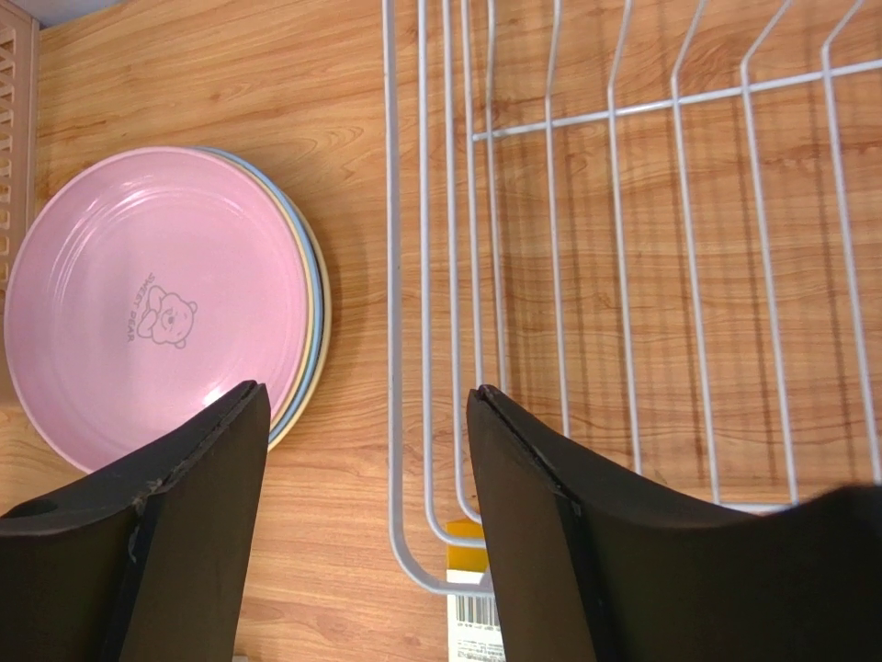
How far is it, along the gripper's heading, from the fingertips to the pink plate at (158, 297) in inches?

Around 6.7 inches to go.

What forward advance puts the fingertips level with the rack at (697, 199) in inches?

Around 6.1 inches to go.

lateral delta fingertips to the rack at (697, 199)
Measure in inches.

Should be 6.5 inches right.

